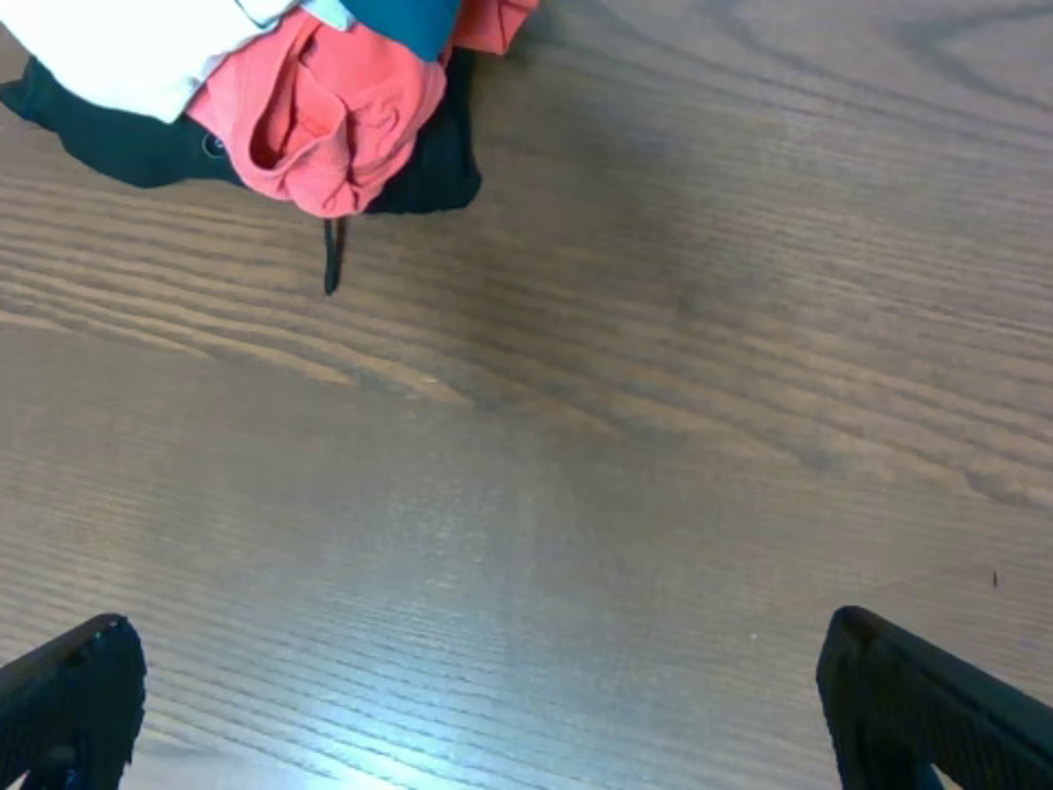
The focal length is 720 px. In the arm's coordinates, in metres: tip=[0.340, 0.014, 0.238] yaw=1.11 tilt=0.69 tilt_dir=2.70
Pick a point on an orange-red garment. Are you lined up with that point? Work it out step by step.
Orange-red garment: pixel (316, 99)
Spot straight below the gripper: (468, 590)
Offset right in the image ≈ -0.063 m
Offset up in the image ≈ 0.193 m
Image right, in the arm's axes = (cos(yaw), sin(yaw)) = (cos(1.11), sin(1.11)) = (0.445, 0.896)
Image up, in the arm's axes = (-sin(yaw), cos(yaw)) = (-0.896, 0.445)
Move = offset right × image right + offset up × image up = -0.063 × (0.445, 0.896) + 0.193 × (-0.896, 0.445) = (-0.201, 0.029) m
Goal = tip + move = (0.340, 0.014) + (-0.201, 0.029) = (0.139, 0.043) m
Length of the move = √((-0.201)² + 0.029²) = 0.203 m
Lined up (within 0.02 m)? 0.203 ≥ 0.02, so no
